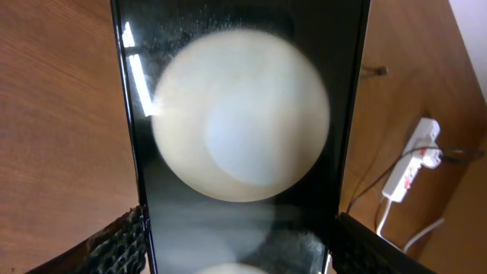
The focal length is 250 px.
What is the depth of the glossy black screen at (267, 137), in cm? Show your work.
Real size ≈ 7.6 cm
Edges: (131, 137), (347, 137)
Size in pixels = 347 - 131 = 216 px
Depth = focal length * real size / size in pixels = 250 * 7.6 / 216 = 8.8 cm
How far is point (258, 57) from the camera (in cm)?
7.8
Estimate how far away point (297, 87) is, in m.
0.08
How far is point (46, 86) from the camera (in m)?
0.23
